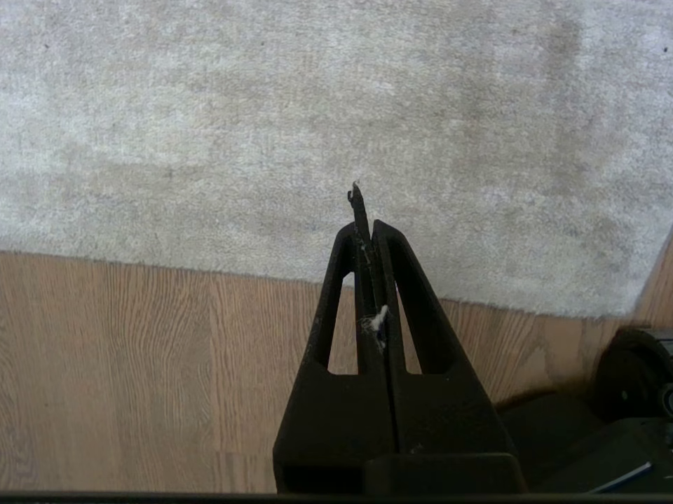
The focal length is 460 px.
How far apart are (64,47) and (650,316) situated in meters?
0.680

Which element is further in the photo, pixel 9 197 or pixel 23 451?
pixel 23 451

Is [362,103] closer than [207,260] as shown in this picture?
Yes

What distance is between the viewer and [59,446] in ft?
2.069

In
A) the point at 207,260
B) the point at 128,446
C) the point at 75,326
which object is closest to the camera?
the point at 207,260

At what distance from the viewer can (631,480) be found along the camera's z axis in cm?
36.8

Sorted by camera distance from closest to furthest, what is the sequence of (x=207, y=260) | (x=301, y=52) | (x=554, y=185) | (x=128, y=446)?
(x=301, y=52) → (x=554, y=185) → (x=207, y=260) → (x=128, y=446)

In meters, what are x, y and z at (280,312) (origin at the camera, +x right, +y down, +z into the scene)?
(-0.066, 0.071, 0.535)

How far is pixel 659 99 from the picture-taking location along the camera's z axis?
0.424 meters

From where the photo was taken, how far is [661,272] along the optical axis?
0.506 metres

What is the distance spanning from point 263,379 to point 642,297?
455 millimetres

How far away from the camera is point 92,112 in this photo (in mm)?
446

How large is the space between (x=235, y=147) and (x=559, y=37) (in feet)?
1.028

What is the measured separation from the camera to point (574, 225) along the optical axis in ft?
1.537

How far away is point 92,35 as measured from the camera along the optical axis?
0.419m

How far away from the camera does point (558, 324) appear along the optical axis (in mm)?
534

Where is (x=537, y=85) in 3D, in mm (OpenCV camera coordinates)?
(185, -154, 424)

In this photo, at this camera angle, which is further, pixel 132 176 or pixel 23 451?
pixel 23 451

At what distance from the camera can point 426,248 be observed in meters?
0.489

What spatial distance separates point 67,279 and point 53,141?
16.4 centimetres

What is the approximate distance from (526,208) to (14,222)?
55.0 centimetres

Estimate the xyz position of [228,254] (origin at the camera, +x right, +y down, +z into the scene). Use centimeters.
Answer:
(-11.7, 0.3, 49.9)

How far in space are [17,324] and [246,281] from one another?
30.1 cm
